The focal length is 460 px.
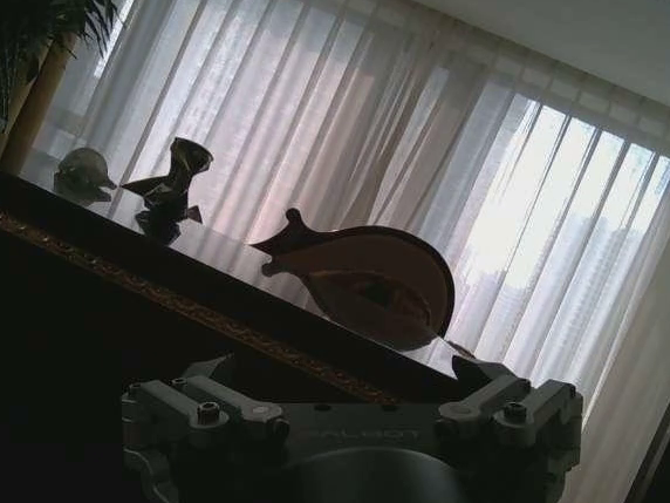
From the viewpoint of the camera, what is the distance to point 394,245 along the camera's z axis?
6.602ft

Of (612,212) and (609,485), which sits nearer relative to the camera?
(609,485)

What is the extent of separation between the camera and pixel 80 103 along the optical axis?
8.988 ft

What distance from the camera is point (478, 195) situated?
269.5 centimetres

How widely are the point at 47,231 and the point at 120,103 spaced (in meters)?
2.77

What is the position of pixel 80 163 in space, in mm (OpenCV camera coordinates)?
(-327, -113, 577)

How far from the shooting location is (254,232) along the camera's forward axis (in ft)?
8.80

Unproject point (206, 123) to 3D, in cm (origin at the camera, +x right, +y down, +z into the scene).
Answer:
(-76.2, -75.8, 270.6)

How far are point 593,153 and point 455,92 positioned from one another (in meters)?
0.87

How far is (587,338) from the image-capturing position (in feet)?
8.72

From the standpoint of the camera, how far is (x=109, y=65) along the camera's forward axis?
2.74 metres

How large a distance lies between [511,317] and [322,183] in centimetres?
133.9

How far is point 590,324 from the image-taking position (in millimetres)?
2661

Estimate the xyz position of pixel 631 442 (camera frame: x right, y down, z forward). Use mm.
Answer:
(1161, 748, 1797)

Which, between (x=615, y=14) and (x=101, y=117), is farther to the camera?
(x=101, y=117)

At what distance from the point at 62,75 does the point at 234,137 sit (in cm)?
112.2

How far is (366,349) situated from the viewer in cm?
32.8

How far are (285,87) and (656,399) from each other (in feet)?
7.76

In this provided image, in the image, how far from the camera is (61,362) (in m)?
0.34

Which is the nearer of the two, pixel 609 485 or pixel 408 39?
pixel 609 485

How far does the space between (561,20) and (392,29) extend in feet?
3.06
